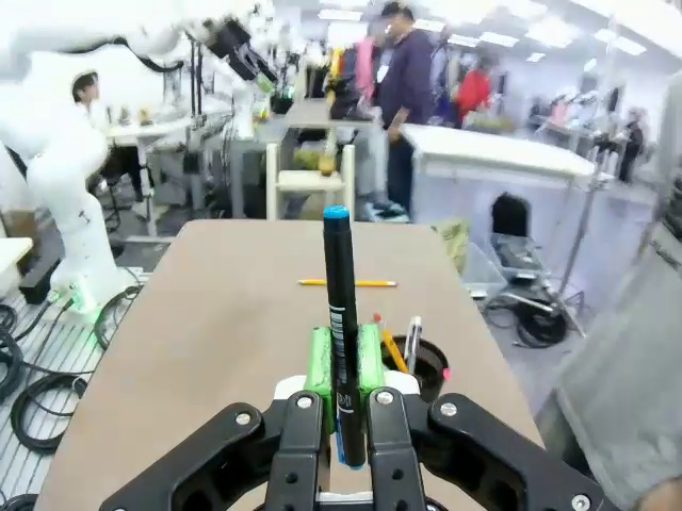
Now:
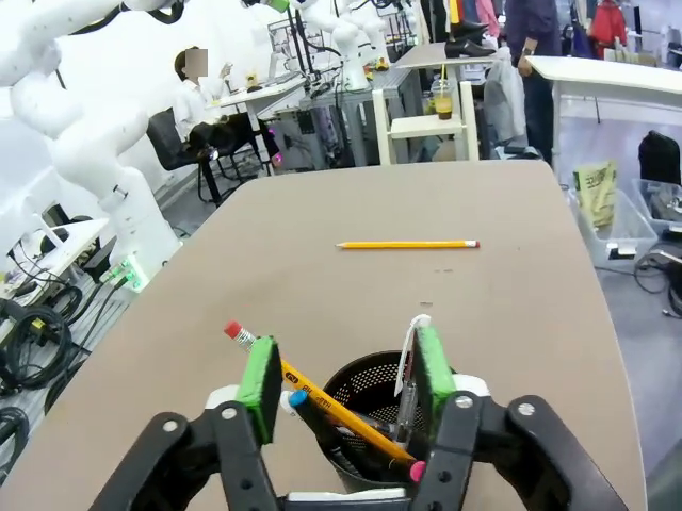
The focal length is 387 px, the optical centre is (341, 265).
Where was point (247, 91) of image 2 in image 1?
[139, 124]
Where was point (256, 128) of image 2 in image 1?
[142, 162]
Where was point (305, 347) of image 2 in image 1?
[301, 350]
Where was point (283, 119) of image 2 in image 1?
[162, 155]
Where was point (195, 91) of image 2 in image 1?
[85, 115]
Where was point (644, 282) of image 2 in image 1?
[495, 319]
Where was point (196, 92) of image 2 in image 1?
[86, 117]
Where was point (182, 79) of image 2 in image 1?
[76, 102]
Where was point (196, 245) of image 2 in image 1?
[166, 274]
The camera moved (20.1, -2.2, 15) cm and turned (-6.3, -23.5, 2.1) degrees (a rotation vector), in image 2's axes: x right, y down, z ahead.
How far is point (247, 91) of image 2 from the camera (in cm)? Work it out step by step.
Match in image 1: (139, 124)
Lens distortion: too large to triangulate
Estimated depth ~ 221.3 cm
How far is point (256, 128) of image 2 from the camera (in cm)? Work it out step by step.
Match in image 1: (142, 162)
Lens distortion: too large to triangulate
Estimated depth ~ 230.0 cm
